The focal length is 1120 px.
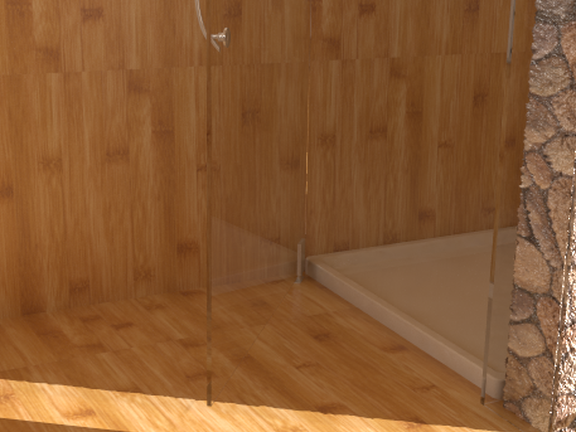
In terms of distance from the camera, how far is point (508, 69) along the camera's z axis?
2376mm

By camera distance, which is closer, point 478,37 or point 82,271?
point 82,271

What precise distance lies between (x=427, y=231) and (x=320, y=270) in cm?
48

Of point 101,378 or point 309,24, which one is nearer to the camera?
point 101,378

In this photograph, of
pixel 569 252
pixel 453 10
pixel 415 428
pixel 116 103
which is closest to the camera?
pixel 569 252

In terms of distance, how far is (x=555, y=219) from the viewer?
229cm

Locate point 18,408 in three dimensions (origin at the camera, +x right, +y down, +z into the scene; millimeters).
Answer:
(-601, 433, 2578)

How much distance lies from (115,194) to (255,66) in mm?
687

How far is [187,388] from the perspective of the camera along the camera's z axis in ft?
8.80

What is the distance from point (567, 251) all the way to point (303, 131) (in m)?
1.17

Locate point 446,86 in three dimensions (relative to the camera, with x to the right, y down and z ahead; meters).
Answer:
(0.51, -0.42, 3.55)

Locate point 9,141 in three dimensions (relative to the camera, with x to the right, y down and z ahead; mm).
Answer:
(-714, -192, 2970)

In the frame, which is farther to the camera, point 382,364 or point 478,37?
point 478,37

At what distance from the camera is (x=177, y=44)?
10.2 ft

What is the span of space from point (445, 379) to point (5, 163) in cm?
126

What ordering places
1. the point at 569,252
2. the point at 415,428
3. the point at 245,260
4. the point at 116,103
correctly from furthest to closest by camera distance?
the point at 116,103
the point at 245,260
the point at 415,428
the point at 569,252

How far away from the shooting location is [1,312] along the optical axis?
308 cm

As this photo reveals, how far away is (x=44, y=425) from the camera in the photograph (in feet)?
8.21

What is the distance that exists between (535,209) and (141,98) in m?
1.23

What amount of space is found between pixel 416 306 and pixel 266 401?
71 cm

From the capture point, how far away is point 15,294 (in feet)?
10.1

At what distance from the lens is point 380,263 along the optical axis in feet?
11.6

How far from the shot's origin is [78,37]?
9.77 ft
